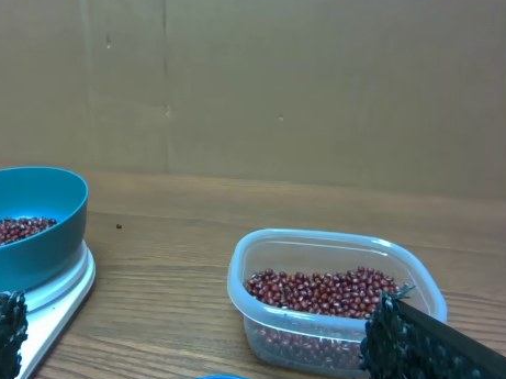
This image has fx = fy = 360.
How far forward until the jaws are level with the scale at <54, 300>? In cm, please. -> roughly 17.6 cm
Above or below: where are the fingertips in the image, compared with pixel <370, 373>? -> above
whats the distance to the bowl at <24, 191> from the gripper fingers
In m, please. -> roughly 0.376 m
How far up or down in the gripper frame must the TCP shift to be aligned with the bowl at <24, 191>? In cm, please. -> down by 10.8 cm
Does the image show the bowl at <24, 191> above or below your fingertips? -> above
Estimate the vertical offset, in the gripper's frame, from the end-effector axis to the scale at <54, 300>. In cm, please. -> down by 16.0 cm
